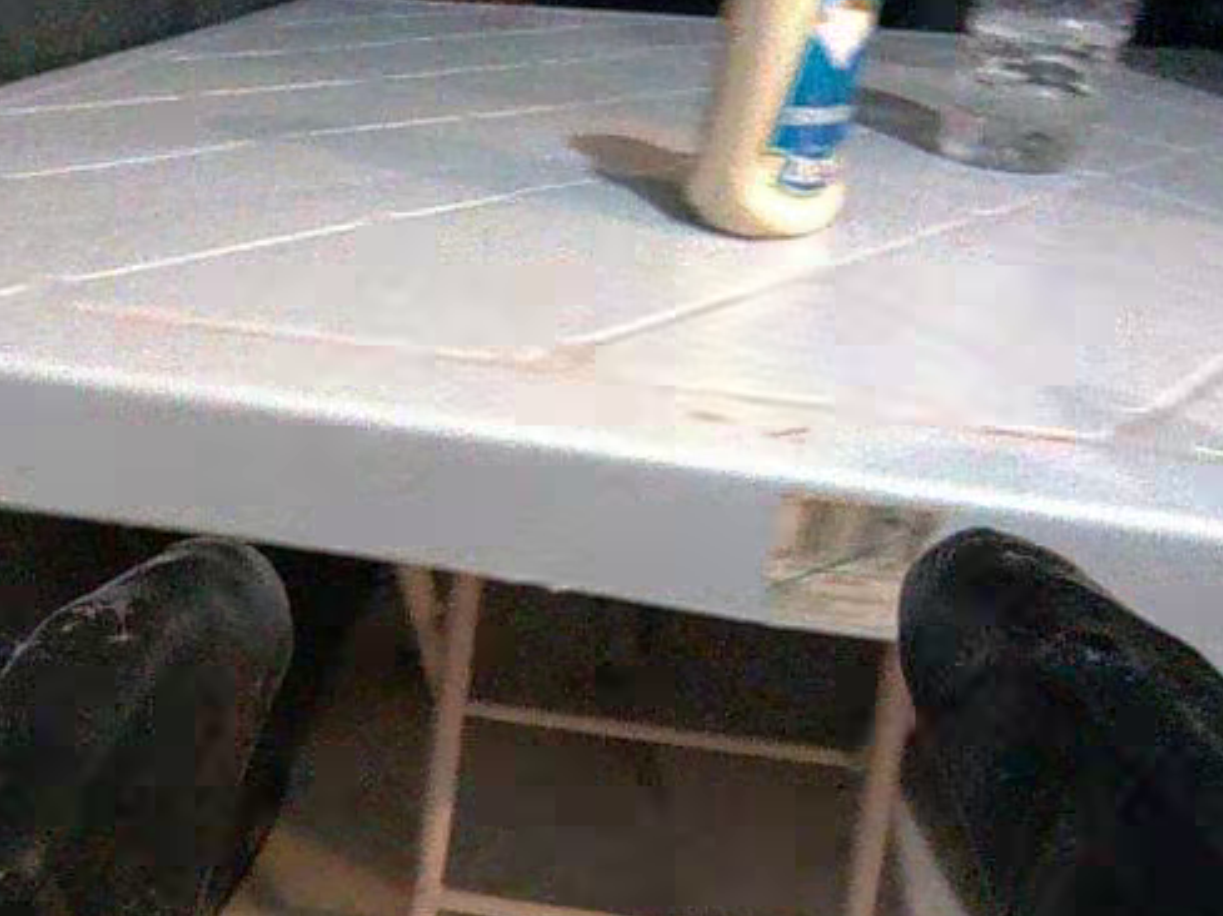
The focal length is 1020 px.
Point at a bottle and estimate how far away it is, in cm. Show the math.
Position in the image: (801, 8)
Opposite edges: (725, 72), (852, 97)
Size in pixels = √((852 − 725)² + (97 − 72)²) = 129 px
Physical size ≈ 4.1 cm
Depth = focal length × physical size ÷ size in pixels = 1020 × 4.1 ÷ 129 = 32.4 cm
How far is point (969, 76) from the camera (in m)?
0.440
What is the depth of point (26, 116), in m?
0.460
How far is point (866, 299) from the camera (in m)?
0.304
